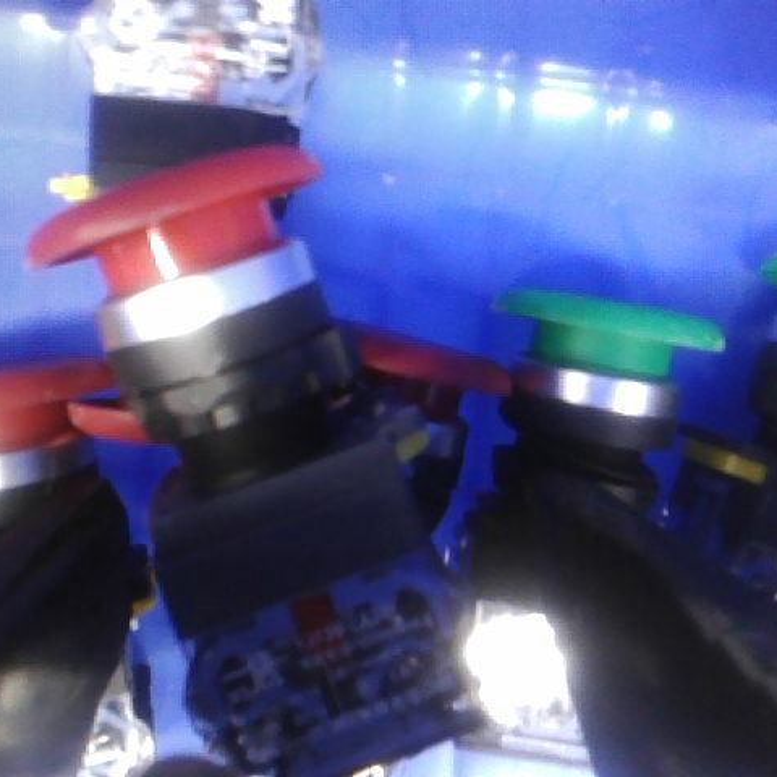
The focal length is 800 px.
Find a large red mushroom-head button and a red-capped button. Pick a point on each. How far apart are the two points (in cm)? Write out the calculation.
Large red mushroom-head button: at (195, 217), depth ≈ 9.2 cm
Red-capped button: at (436, 373), depth ≈ 11.9 cm
Difference across the image ≈ 3.6 cm
Depth difference = 11.9 - 9.2 = 2.7 cm
Total distance = sqrt(difference across the image^2 + depth difference^2) = sqrt(3.6^2 + 2.7^2) = 4.5 cm
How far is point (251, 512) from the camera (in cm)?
9.5
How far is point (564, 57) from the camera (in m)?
0.156
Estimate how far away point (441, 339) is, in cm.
15.2
